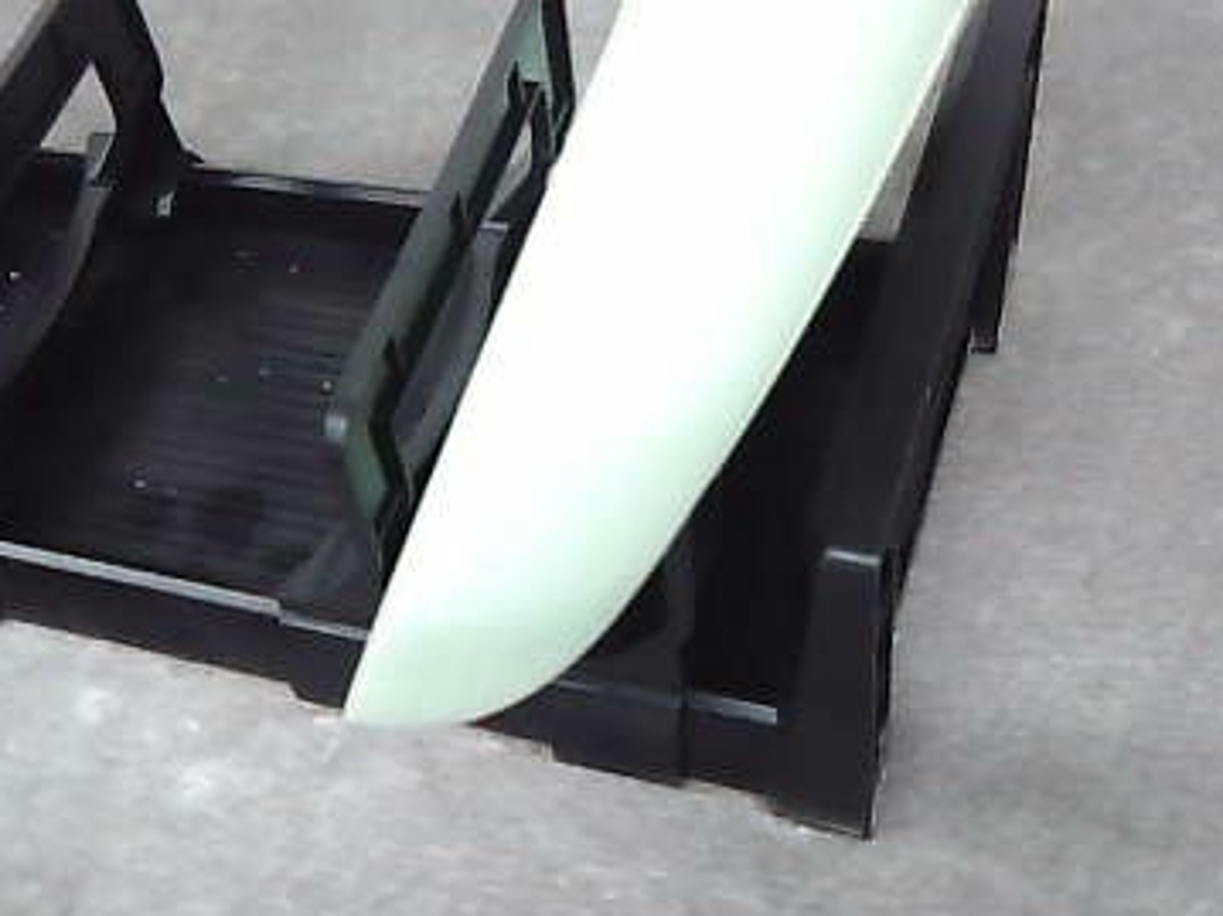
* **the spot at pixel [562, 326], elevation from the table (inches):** 5.6
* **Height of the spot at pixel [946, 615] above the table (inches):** 0.0
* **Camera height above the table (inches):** 9.5
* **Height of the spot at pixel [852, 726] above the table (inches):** 1.3
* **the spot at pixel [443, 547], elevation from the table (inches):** 4.7
